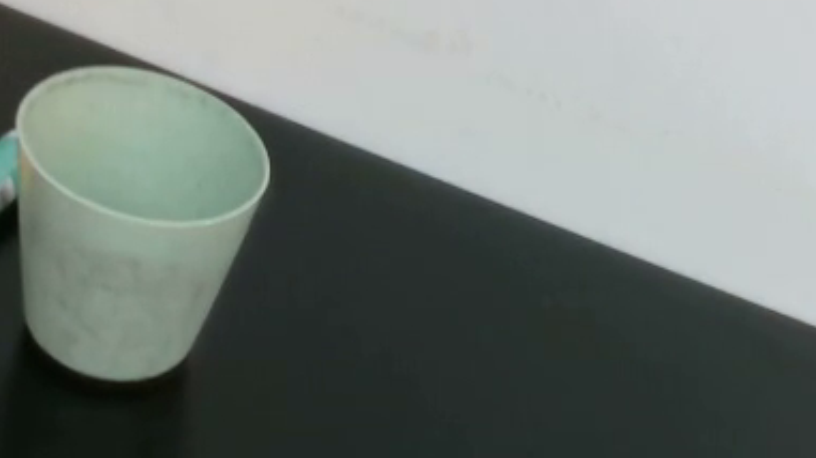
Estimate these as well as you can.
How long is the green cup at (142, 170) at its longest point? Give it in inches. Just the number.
4.3
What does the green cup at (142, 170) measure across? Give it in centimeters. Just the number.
7.4
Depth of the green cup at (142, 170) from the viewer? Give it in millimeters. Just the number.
477
